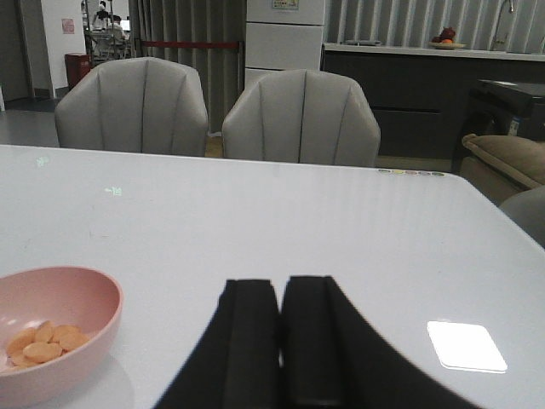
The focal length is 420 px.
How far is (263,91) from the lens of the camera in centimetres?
129.7

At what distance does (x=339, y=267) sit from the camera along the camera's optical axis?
518 millimetres

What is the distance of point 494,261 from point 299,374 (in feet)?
1.81

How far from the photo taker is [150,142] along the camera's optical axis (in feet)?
4.54

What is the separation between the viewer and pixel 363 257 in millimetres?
543

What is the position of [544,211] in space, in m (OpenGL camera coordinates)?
(0.425, -0.027, -0.655)

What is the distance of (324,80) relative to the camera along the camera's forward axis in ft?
4.26

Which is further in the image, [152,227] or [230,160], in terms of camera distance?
[230,160]

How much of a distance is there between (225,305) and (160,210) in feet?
1.86

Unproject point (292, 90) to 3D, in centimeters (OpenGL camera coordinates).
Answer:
(7.0, 32.4, -131.1)

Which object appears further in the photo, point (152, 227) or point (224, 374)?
point (152, 227)

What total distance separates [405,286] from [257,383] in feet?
1.45

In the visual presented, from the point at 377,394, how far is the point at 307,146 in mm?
1266

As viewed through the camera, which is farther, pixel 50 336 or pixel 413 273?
pixel 413 273

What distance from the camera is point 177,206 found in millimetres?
666

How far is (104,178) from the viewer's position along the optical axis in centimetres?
77.1

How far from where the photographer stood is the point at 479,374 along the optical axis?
1.187 feet

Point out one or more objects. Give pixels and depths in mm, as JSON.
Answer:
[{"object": "bowl", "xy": [51, 329], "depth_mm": 366}, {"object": "ham", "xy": [42, 343], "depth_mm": 350}]
